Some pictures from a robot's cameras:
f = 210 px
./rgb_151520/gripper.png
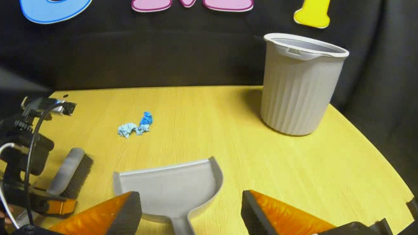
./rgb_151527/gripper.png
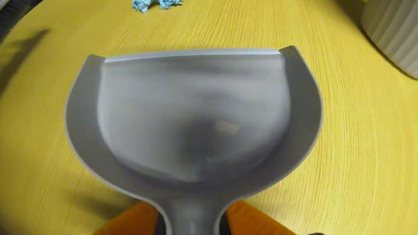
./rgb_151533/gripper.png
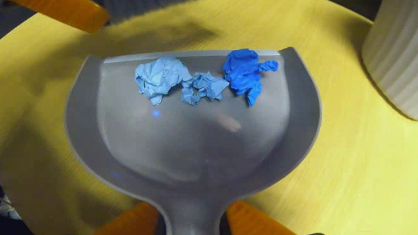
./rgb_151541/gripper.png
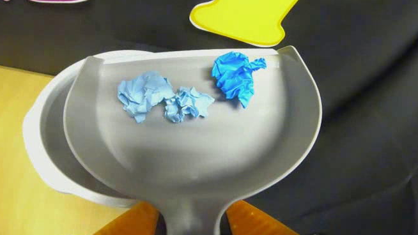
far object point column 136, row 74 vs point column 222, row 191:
Point column 136, row 74
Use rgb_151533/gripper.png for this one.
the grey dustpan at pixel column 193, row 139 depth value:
170mm
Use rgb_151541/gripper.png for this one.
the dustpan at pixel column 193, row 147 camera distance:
155mm
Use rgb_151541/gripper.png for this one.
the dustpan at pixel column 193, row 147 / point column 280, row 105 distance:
81mm
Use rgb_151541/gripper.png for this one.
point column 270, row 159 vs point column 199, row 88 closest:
Point column 270, row 159
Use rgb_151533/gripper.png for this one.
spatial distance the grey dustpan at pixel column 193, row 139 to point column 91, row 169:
86mm
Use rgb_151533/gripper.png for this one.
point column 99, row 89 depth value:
175mm
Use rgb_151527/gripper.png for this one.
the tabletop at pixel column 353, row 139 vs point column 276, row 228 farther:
The tabletop at pixel column 353, row 139
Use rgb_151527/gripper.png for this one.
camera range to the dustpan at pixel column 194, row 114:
167mm
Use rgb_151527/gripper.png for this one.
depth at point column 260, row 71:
177mm
